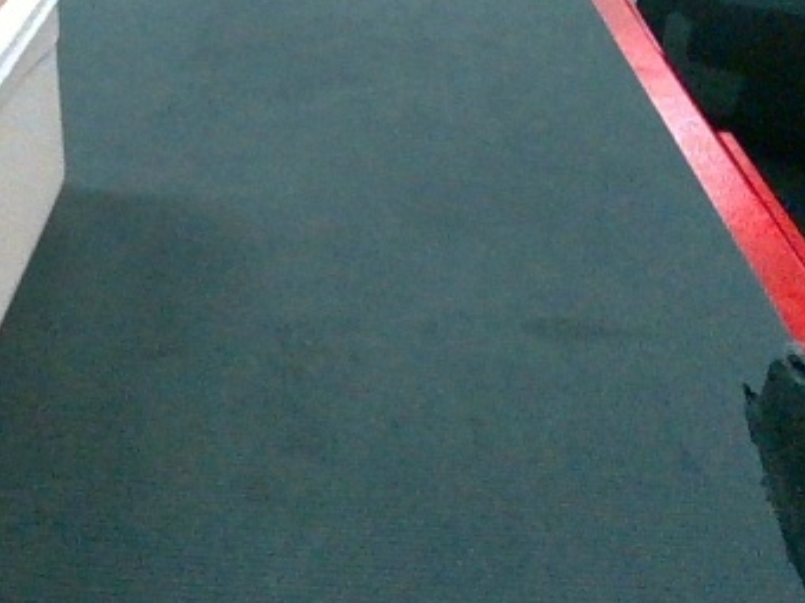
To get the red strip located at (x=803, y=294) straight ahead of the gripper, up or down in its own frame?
down
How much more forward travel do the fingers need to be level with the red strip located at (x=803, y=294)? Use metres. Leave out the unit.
0.29
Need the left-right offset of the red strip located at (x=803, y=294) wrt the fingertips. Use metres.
0.24 right
